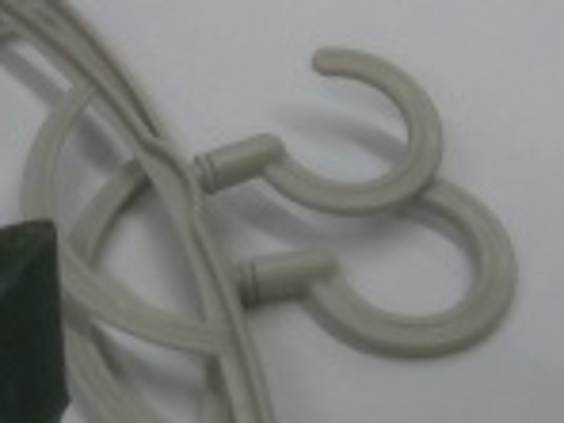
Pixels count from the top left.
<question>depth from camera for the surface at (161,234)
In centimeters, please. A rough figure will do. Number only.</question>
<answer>26</answer>
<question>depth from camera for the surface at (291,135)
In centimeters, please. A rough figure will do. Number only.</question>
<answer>29</answer>
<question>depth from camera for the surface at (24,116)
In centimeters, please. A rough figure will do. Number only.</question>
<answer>30</answer>
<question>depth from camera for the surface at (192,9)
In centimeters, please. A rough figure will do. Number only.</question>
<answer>34</answer>
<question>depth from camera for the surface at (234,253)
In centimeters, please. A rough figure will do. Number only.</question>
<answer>26</answer>
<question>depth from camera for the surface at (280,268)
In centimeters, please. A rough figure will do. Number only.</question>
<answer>24</answer>
